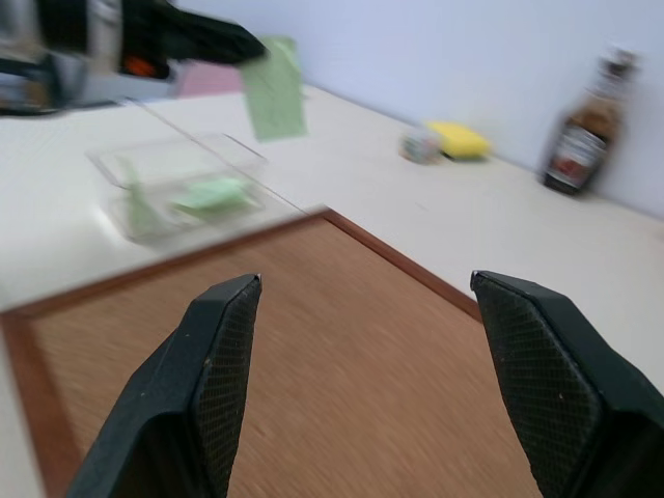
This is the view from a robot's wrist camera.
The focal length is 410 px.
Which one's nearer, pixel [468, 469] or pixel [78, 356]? Pixel [468, 469].
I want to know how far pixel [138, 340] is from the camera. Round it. 27 centimetres.
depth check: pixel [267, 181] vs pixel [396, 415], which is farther Pixel [267, 181].
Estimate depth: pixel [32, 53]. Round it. 24 centimetres.
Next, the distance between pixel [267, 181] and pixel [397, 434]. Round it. 36 centimetres.
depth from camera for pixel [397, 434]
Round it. 23 centimetres.
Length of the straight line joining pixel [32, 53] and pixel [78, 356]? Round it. 18 centimetres.
